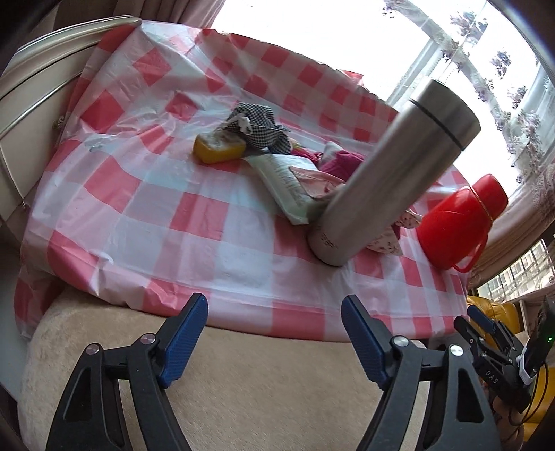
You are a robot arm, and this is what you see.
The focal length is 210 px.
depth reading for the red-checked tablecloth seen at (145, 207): 19.8cm
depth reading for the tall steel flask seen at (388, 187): 15.5cm
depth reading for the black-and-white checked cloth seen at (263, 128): 26.4cm
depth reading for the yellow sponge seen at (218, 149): 25.5cm
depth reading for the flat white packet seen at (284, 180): 24.5cm
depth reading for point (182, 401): 11.6cm
